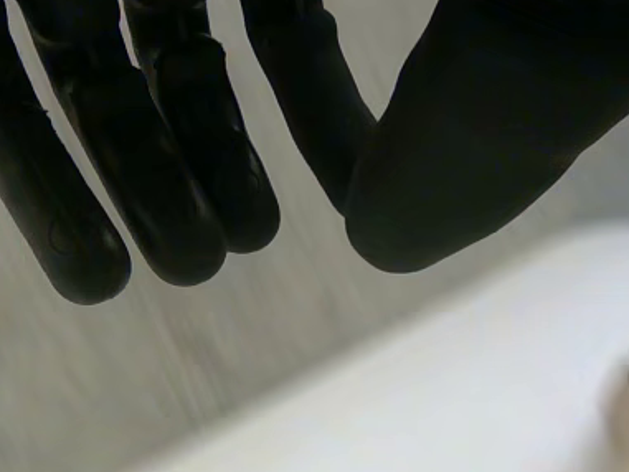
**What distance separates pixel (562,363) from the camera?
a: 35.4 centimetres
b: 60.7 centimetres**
b

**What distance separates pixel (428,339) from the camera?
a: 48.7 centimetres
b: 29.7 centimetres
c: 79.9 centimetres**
c

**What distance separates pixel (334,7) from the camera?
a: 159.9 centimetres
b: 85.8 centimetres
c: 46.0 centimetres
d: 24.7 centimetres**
b

